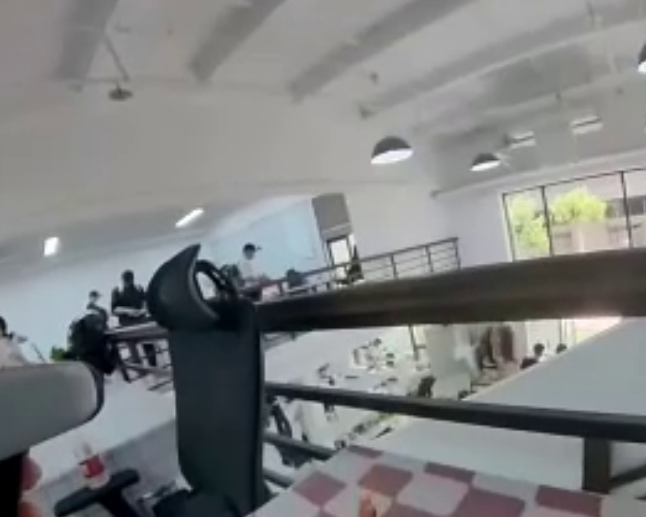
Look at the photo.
Query: I want to know how far the spot at [115, 369] is from the spot at [253, 362]. Report lengths in m.
Result: 2.09
Query: Depth of the spot at [105, 75] from the viewer in m?
Result: 3.58
Query: What's the camera's distance to the spot at [152, 58] in m?
Result: 3.76
Query: So which is further, the spot at [115, 369] or the spot at [253, 362]?
Result: spot at [115, 369]
